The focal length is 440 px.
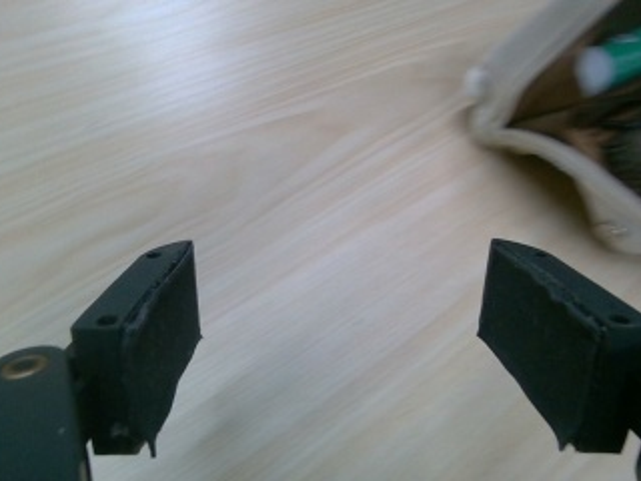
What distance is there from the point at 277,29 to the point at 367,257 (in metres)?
0.15

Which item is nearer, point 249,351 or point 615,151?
point 249,351

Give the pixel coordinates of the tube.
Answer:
(639, 51)

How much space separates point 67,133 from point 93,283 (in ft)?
0.26

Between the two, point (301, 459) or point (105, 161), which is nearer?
point (301, 459)

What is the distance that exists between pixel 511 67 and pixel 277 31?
0.13 meters

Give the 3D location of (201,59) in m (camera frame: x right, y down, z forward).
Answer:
(-0.064, -0.097, 0.229)

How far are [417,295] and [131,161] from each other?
0.14 metres

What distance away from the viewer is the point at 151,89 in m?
0.21

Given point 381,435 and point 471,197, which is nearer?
point 381,435

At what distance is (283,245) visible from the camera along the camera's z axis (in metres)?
0.18

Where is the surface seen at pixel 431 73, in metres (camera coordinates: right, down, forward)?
(0.062, -0.095, 0.248)

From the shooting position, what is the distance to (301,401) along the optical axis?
14.6 centimetres

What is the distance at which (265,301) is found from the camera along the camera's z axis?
163 mm

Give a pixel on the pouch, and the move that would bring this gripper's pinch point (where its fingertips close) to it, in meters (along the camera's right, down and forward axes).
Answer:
[635,215], offset (0.112, -0.017, 0.051)

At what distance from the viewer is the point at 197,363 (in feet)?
0.48

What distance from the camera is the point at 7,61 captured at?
21.0cm

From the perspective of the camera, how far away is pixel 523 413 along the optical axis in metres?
0.15

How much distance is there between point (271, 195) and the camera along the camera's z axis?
188 millimetres
